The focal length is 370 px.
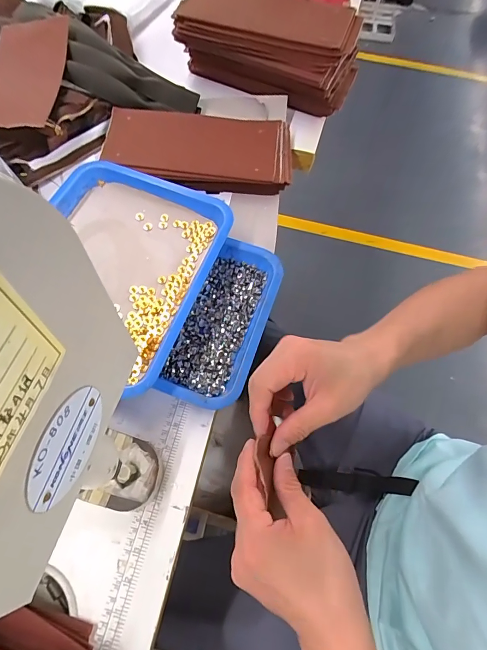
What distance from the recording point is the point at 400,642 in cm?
38.2

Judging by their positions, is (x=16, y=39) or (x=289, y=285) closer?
(x=16, y=39)

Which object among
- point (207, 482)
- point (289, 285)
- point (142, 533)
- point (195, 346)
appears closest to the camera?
point (142, 533)

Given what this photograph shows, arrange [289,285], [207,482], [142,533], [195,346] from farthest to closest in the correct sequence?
[289,285] → [207,482] → [195,346] → [142,533]

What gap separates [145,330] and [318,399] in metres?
0.215

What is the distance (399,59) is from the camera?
6.431 feet

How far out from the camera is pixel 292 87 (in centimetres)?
59.1

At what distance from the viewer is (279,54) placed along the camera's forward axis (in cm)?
55.9

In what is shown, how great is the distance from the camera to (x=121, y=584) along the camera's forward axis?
0.337m

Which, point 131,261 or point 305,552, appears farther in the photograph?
point 131,261

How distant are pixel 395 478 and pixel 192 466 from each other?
277 mm

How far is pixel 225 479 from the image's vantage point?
86.1 centimetres

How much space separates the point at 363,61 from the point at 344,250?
1.131 metres

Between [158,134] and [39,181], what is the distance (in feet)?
0.620

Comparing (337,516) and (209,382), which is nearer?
(209,382)

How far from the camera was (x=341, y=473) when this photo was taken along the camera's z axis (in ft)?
1.801

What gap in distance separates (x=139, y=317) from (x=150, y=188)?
0.182 meters

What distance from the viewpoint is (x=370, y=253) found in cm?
140.6

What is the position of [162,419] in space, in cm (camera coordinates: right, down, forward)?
(-9.4, 10.9, 41.1)

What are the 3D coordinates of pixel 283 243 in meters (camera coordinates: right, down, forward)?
(0.147, -0.299, 1.391)

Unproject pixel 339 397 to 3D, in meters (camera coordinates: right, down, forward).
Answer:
(0.080, 0.061, 0.309)

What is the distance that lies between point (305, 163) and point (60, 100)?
1.242 ft

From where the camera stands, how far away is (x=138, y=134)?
57.3cm
